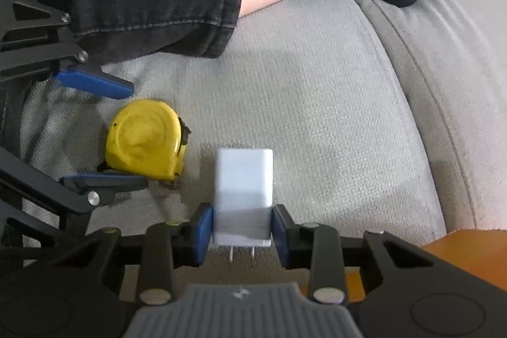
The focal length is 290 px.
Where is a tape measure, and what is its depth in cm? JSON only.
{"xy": [145, 141], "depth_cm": 18.1}
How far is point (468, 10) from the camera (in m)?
0.237
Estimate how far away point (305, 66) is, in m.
0.220
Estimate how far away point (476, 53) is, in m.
0.219
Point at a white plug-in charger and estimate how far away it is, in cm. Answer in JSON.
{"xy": [243, 190], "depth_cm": 13.7}
